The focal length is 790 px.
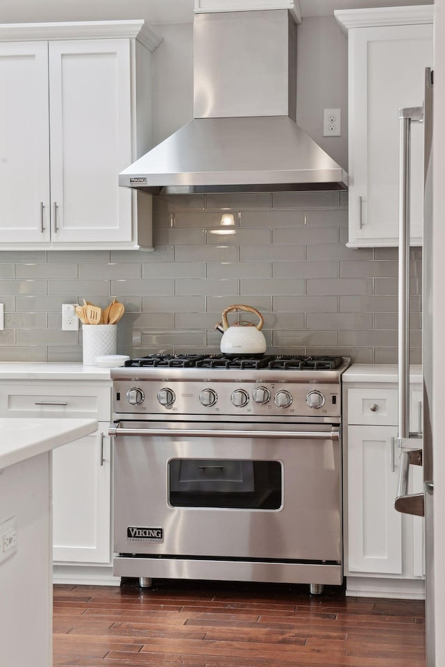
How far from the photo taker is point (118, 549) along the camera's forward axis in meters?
3.41

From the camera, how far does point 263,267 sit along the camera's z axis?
3938 mm

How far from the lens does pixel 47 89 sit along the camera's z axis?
12.3 feet

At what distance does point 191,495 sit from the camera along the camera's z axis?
3.39 metres

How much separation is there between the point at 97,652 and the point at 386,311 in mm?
2019

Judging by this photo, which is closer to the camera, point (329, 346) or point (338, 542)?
point (338, 542)

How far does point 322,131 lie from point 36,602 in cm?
270

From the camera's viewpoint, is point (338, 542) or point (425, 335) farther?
point (338, 542)

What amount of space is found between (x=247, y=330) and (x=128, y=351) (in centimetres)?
74

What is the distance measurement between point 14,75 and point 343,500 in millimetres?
2477

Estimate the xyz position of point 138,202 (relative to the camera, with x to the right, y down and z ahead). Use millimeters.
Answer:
(-399, -618, 3744)

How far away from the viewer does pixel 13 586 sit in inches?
70.4

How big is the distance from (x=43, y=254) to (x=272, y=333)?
125 centimetres

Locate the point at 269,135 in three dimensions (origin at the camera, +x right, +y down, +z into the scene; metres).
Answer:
(0.21, -0.88, 3.54)

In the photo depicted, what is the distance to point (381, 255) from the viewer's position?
3.81 m

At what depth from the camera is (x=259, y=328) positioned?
370 cm

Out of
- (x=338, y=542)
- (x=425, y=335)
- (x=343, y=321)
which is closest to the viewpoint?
(x=425, y=335)

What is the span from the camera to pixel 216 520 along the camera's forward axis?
3.35 meters

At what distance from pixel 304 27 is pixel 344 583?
262 cm

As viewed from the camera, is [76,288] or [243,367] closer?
[243,367]

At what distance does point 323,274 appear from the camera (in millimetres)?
3881

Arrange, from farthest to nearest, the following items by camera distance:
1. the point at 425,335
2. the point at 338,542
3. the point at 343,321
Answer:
1. the point at 343,321
2. the point at 338,542
3. the point at 425,335

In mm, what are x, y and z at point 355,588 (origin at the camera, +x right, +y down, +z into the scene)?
(565, 1081, 3365)
